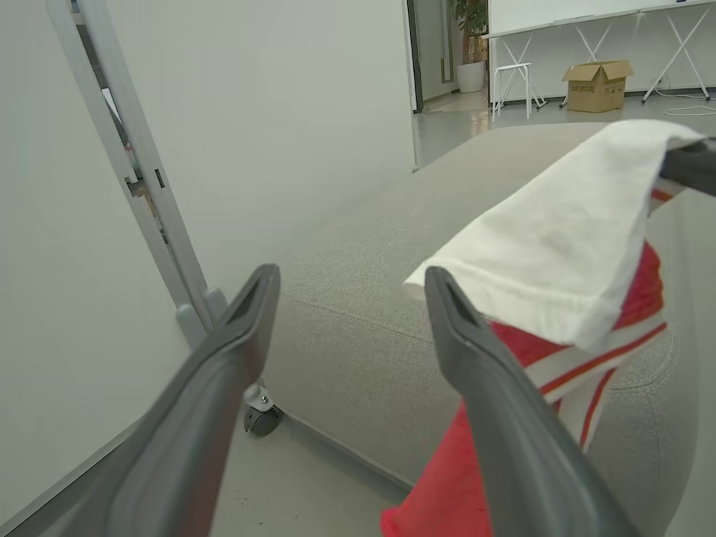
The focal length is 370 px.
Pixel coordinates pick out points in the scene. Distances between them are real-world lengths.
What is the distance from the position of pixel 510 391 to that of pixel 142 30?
0.77m

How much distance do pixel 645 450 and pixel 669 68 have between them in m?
3.80

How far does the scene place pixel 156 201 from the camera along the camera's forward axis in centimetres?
65.0

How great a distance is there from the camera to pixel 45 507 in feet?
1.96

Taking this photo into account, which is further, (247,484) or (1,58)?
(247,484)

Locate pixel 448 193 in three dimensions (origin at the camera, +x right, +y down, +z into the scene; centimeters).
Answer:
(16.1, -13.4, 65.5)

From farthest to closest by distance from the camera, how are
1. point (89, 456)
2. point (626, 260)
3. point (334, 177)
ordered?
point (334, 177) > point (89, 456) > point (626, 260)

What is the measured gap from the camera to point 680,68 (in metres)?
2.81

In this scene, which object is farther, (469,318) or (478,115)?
(478,115)

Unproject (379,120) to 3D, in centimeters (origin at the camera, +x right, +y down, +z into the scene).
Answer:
(6.9, -47.7, 116.7)

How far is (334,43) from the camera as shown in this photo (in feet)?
3.10

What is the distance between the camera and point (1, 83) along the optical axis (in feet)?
1.46

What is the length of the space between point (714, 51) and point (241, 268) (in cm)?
381.7

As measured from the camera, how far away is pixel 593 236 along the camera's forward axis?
126mm

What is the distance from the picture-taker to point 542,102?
3.50 m

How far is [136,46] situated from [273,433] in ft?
2.40

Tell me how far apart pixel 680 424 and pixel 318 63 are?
966 millimetres

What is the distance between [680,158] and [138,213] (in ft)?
2.33

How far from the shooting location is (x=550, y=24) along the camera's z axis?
10.071 ft

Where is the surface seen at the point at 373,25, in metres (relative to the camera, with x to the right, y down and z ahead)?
(0.047, -0.726, 1.063)

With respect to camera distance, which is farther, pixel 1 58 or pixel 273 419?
pixel 273 419

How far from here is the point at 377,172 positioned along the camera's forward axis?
1206 millimetres

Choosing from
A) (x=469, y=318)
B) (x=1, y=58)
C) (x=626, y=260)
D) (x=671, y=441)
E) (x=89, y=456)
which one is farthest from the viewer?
(x=89, y=456)
